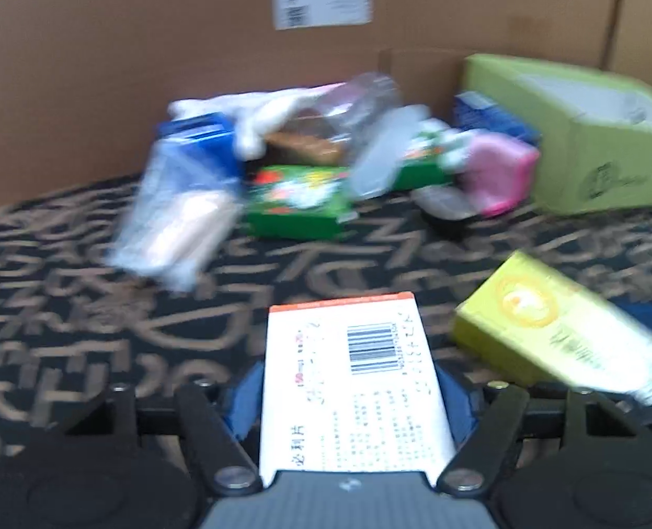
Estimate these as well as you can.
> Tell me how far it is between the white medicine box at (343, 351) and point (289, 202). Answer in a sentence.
It's about 128 millimeters.
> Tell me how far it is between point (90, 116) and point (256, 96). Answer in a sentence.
It's about 151 millimeters.
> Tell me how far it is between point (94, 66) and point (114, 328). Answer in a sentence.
It's about 224 millimeters.
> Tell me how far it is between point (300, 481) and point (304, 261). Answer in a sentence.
It's about 171 millimeters.
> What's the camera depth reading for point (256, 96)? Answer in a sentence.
That's 295 millimeters.
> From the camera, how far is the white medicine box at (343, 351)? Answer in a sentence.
It's about 137 millimeters away.
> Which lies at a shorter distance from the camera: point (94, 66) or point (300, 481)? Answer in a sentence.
Point (300, 481) is nearer the lens.
